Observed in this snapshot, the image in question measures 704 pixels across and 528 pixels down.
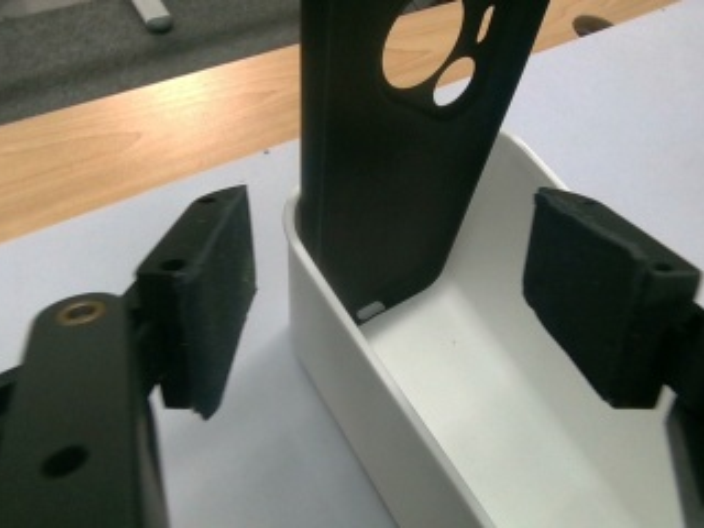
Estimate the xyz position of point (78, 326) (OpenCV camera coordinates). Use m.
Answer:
(-0.041, 0.009, 0.071)

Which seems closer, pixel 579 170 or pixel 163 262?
pixel 163 262

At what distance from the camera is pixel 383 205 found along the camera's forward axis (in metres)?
0.167

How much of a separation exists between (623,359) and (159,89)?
32.3 centimetres

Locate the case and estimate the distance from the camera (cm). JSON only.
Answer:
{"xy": [401, 166], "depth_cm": 15.7}

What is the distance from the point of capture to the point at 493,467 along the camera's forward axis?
20.5 cm

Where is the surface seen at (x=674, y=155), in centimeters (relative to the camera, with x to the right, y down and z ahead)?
(22.6, -7.6, 32.8)

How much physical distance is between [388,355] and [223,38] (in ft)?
4.497

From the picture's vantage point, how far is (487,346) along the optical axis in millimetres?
231

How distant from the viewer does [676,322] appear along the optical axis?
8.1 centimetres

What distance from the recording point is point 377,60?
12.1cm

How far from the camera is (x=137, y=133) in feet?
0.979

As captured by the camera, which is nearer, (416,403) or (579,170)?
(416,403)

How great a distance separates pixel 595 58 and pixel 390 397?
0.368 metres

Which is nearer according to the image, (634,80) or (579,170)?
(579,170)

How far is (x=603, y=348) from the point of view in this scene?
0.293 ft

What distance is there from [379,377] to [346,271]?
70 millimetres

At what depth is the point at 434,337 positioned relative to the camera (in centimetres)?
23.1
